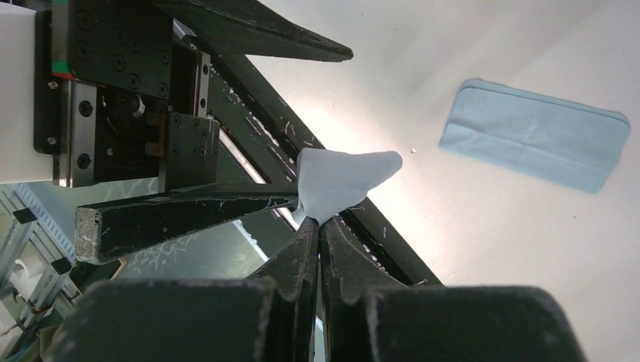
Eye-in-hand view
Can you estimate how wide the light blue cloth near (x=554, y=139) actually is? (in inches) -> about 2.6 inches
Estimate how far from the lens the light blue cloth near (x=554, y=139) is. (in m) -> about 0.278 meters
